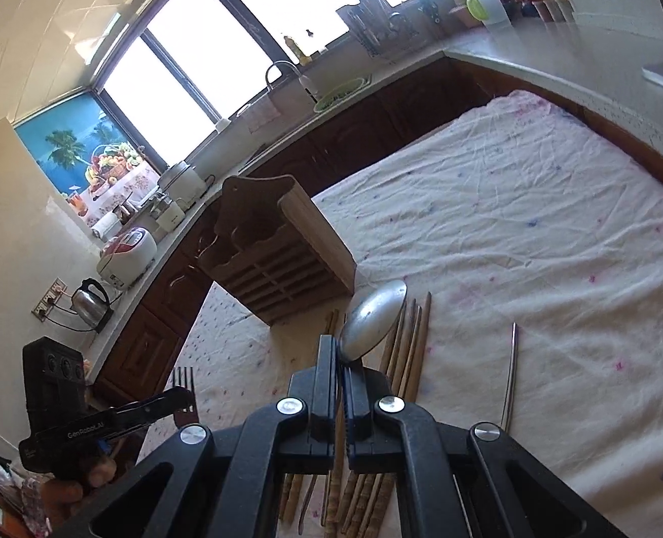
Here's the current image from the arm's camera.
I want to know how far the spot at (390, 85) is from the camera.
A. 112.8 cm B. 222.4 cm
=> A
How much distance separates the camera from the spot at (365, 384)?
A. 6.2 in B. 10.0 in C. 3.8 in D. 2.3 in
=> C
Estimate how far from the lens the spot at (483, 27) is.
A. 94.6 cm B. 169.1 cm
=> A
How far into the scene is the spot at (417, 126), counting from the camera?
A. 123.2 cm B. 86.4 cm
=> A
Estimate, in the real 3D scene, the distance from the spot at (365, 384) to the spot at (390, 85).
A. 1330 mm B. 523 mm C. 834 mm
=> A
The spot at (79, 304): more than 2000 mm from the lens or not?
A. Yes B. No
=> B
